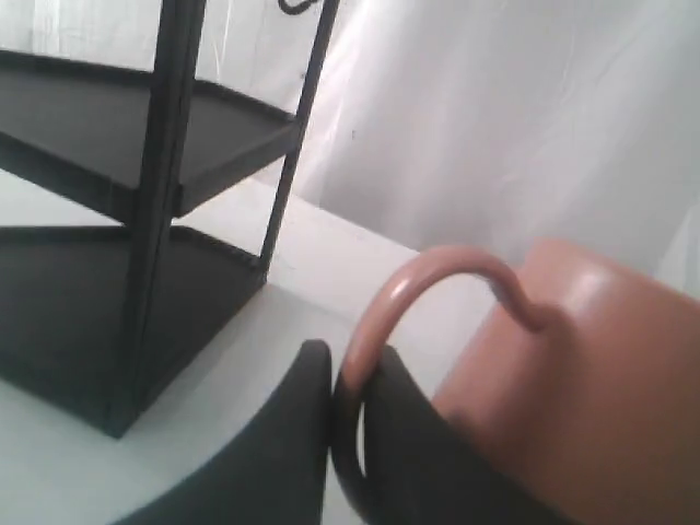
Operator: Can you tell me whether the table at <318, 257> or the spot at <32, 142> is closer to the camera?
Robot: the spot at <32, 142>
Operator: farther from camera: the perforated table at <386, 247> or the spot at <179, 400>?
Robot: This photo doesn't show any perforated table.
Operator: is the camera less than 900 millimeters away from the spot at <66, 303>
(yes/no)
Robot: yes
